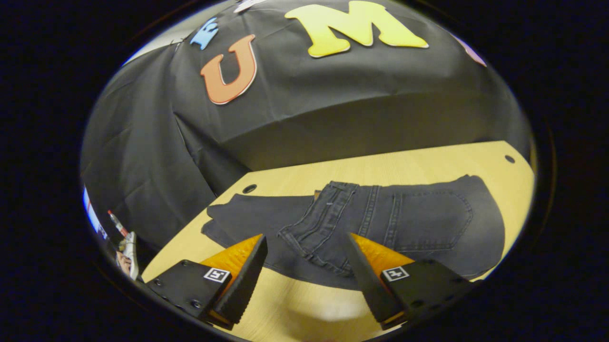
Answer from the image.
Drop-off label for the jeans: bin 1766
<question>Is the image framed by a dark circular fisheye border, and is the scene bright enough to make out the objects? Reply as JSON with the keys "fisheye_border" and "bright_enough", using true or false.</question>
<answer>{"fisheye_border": true, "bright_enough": true}</answer>
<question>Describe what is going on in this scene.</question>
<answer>A gripper with two pointed jaws is reaching over a light wooden tabletop where a pair of dark jeans is lying. Behind the table hangs a dark cloth with large colourful letters on it. The view is through a wide fisheye lens, so the edges are black.</answer>
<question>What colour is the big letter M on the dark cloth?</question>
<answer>Yellow</answer>
<question>How much distance separates the camera from the waistband at 319,228? Tell me briefly.</question>
<answer>About 223 mm.</answer>
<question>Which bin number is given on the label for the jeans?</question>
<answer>Bin 1766</answer>
